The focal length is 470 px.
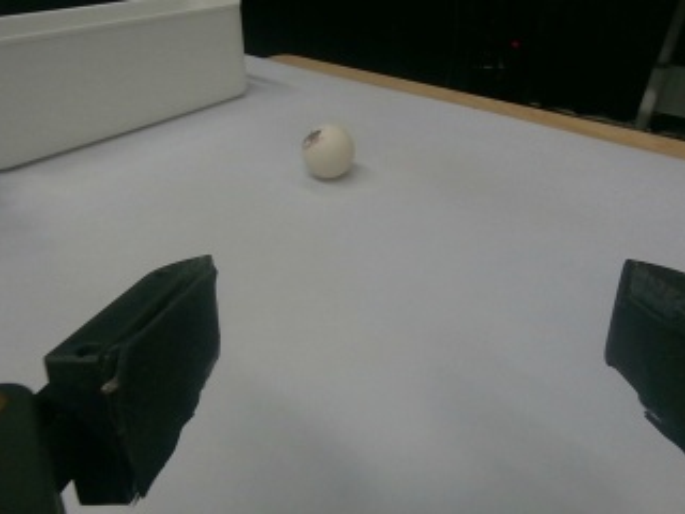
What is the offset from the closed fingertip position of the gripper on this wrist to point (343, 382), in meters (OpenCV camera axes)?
(-0.014, 0.051, 0.101)

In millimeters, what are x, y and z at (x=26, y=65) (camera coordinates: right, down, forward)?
(-238, -145, 361)

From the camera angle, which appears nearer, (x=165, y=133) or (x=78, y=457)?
(x=78, y=457)

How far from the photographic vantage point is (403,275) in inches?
10.68

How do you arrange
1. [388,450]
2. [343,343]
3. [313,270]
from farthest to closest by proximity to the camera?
[313,270]
[343,343]
[388,450]

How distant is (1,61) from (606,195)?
1.494 feet

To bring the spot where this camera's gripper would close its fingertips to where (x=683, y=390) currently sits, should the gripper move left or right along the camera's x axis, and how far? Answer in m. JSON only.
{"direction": "right", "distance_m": 0.040}

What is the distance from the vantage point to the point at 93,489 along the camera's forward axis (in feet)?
0.218

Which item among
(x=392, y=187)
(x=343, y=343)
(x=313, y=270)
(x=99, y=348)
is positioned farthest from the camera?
(x=392, y=187)

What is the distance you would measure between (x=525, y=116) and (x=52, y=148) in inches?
18.33

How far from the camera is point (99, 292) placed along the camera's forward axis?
0.877ft

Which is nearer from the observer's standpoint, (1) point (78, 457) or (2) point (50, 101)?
(1) point (78, 457)

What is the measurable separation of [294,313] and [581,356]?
145 millimetres

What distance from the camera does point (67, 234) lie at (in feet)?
1.033

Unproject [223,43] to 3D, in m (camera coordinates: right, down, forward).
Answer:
(-0.120, -0.215, 0.475)

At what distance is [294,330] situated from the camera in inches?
9.44

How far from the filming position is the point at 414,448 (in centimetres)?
18.6

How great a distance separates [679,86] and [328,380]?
5.630ft

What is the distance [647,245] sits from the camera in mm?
286

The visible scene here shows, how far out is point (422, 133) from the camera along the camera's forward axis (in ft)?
1.426

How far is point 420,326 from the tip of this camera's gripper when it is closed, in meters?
0.132

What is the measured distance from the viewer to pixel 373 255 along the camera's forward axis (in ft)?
0.942

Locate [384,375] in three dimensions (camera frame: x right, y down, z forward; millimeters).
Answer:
(20, 55, 215)

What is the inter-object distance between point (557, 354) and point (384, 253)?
0.115 meters

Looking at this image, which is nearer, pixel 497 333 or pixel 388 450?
pixel 388 450

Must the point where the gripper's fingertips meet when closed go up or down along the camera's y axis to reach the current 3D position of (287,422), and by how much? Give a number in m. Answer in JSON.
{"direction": "down", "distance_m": 0.064}

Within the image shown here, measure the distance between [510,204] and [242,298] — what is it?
0.650 feet
